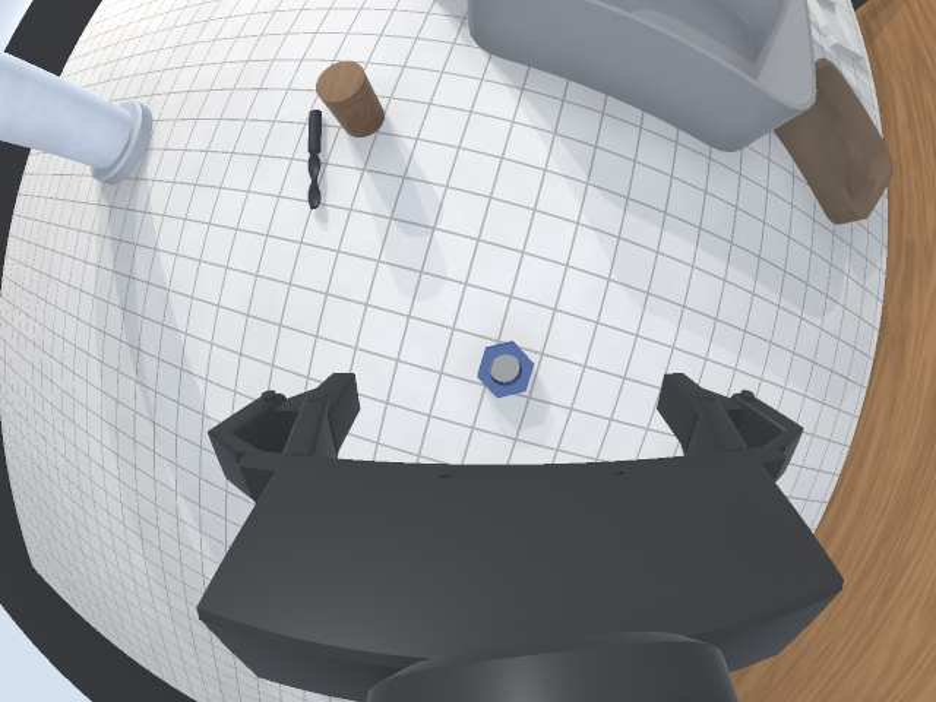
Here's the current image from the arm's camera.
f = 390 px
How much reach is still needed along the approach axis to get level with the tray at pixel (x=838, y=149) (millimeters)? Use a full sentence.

In the pointing direction, the distance still to close between the jaws and the tray at pixel (x=838, y=149) is 193 mm.

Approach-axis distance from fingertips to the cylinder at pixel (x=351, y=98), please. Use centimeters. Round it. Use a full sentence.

Measured along the approach axis, the fingertips are short of the cylinder at pixel (x=351, y=98) by 13 cm.

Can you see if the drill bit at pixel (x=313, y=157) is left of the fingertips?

yes

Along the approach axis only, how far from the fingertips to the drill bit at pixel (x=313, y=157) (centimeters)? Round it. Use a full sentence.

The approach depth from the fingertips to the drill bit at pixel (x=313, y=157) is about 17 cm.

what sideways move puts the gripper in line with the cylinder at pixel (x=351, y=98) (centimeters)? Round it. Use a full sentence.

The left-right offset of the cylinder at pixel (x=351, y=98) with respect to the end effector is 9 cm left.

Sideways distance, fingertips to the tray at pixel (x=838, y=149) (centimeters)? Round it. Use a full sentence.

Seen from the wrist camera, the tray at pixel (x=838, y=149) is offset from the fingertips by 35 cm right.

